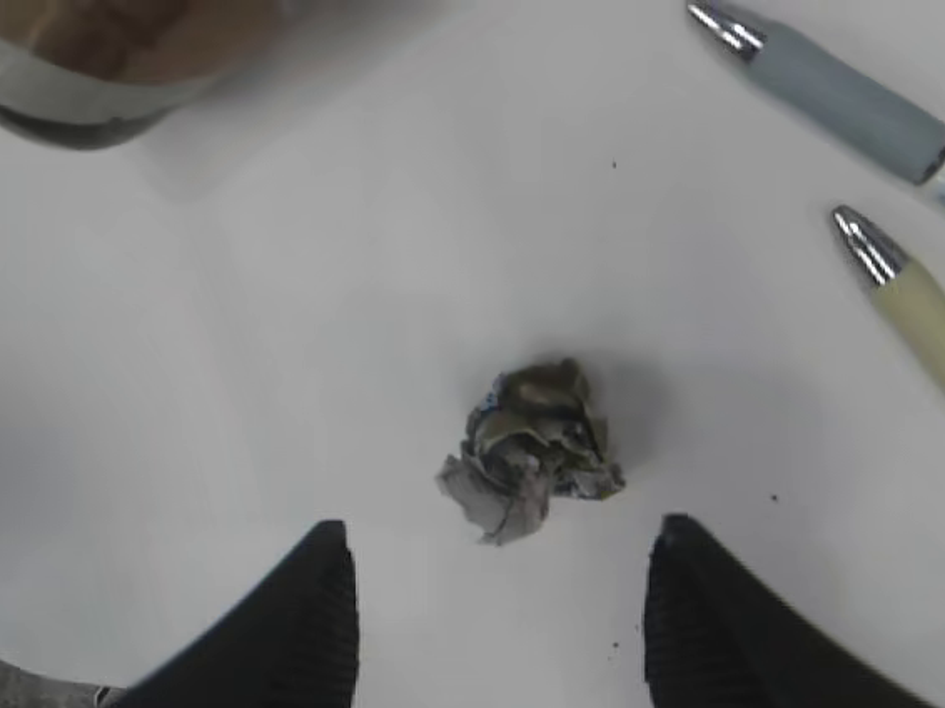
sensor-to-paper ball distance	16.2cm
gripper lateral delta to the paper ball	right by 0.8cm
